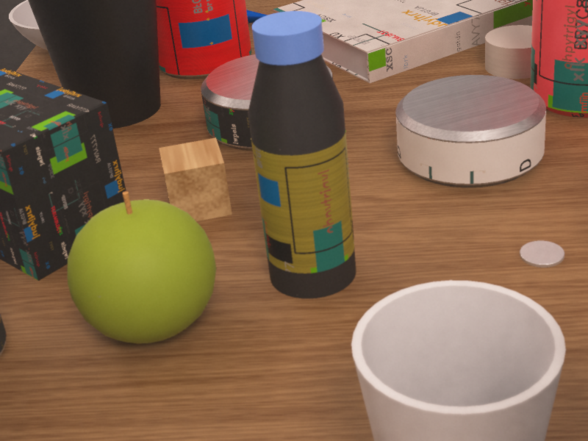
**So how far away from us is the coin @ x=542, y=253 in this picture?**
0.47 metres

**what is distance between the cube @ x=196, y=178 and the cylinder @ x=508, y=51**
0.25 metres

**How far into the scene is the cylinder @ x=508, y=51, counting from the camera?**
0.64 metres

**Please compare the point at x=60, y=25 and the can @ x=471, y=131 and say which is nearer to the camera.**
the can @ x=471, y=131

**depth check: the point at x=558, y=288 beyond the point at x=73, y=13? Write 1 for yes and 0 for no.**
0

